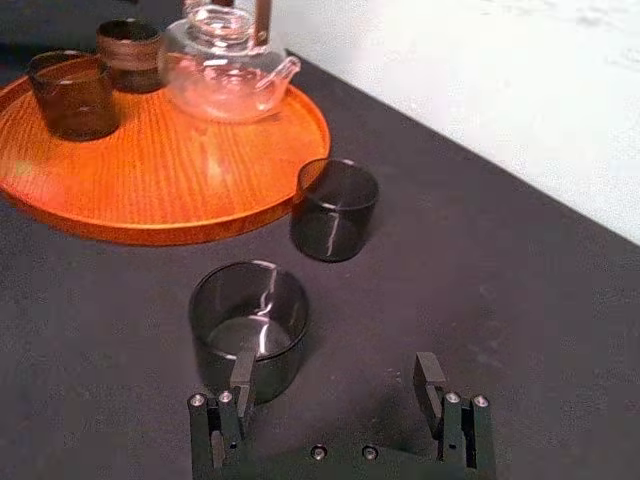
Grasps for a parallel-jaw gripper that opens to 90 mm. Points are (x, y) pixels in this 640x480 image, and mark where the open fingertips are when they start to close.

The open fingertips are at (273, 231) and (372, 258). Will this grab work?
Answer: No

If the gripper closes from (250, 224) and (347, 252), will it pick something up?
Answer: No

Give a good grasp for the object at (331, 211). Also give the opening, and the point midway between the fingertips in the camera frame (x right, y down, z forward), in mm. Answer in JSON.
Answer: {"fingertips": [[281, 195], [384, 220]], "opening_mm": 86, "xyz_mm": [9, -31, 321]}

